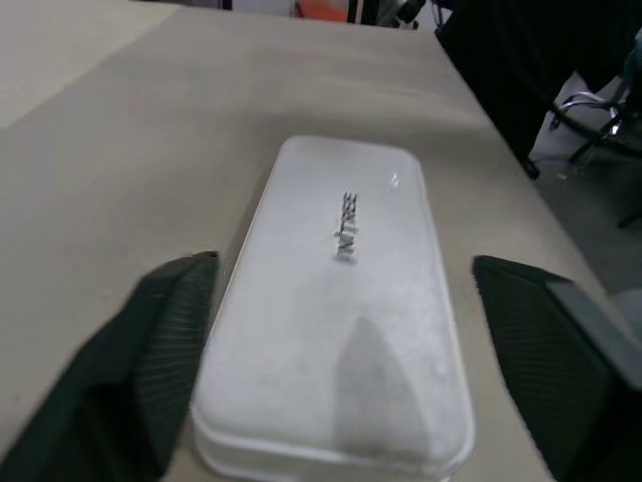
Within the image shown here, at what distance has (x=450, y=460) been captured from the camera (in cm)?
10.0

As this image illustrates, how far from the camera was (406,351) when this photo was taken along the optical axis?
121mm

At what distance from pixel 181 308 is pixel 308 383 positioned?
5.2cm

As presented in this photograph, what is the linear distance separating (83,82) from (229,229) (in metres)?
0.230

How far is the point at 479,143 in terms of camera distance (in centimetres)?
30.3

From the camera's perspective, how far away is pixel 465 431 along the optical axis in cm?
10.5

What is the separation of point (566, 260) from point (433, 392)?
0.137m

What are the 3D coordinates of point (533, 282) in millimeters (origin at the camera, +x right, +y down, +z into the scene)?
(41, 8, 75)

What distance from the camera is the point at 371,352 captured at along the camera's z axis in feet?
0.392

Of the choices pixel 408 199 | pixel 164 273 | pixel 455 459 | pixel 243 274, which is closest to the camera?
pixel 164 273

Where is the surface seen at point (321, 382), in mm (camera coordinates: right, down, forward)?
(0, 39, 111)

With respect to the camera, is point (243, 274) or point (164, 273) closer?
point (164, 273)

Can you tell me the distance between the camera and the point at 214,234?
190mm

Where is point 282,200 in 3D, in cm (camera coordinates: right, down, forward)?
(-1.8, -1.9, 18.0)

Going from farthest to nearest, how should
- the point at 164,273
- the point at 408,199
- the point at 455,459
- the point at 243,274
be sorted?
1. the point at 408,199
2. the point at 243,274
3. the point at 455,459
4. the point at 164,273

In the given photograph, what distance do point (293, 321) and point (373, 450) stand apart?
4.4cm

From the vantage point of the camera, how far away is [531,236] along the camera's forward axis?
0.218 metres

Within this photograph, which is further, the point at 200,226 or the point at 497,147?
the point at 497,147

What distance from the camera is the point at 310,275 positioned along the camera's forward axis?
5.65 inches

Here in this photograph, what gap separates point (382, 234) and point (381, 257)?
0.051 feet

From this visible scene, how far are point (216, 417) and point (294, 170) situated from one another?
132mm

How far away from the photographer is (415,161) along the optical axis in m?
0.229

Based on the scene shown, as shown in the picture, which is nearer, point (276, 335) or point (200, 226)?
point (276, 335)
